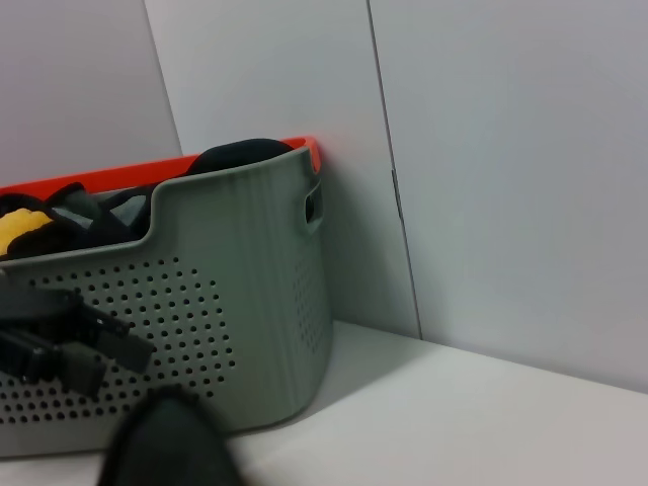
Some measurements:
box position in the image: (243, 274)
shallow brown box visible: No
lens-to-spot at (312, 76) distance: 571 mm
